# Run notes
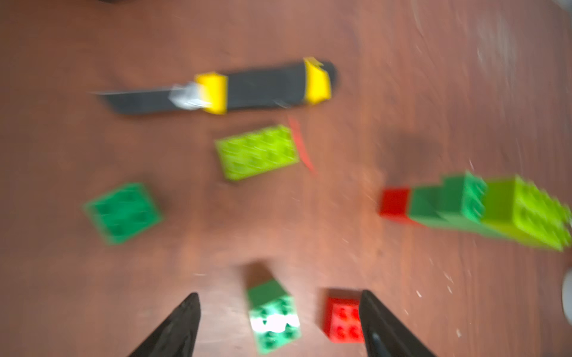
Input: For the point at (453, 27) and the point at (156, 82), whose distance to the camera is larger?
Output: point at (453, 27)
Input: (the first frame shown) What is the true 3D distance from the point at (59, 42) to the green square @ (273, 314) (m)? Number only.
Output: 0.252
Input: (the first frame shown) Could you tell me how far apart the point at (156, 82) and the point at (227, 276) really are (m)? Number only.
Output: 0.169
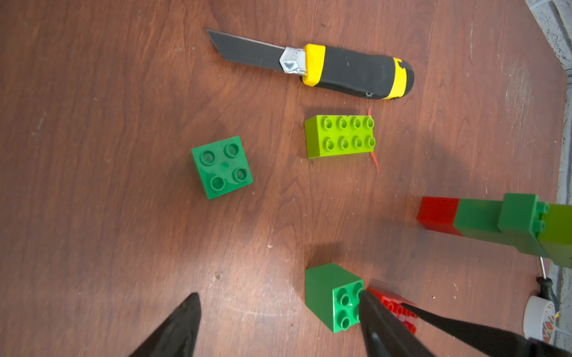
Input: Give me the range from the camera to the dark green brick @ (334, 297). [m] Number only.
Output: 0.148
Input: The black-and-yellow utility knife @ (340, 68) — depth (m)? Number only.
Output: 0.175
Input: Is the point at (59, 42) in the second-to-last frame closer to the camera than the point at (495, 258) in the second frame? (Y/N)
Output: Y.
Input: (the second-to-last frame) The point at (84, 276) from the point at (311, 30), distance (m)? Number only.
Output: 0.299
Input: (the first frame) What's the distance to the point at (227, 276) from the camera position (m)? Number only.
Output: 0.179
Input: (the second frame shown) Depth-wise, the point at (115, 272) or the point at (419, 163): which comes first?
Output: point at (115, 272)
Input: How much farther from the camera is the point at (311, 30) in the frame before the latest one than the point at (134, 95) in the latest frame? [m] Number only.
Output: 0.101
